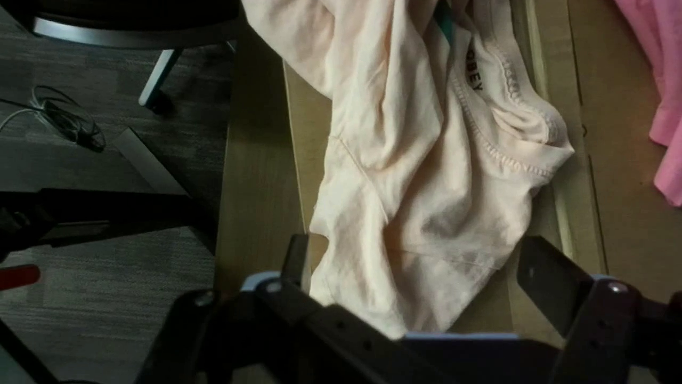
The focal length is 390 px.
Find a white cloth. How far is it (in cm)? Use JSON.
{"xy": [448, 144], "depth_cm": 24.4}
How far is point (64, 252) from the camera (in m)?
1.219
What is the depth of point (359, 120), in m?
0.233
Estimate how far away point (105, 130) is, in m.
1.228
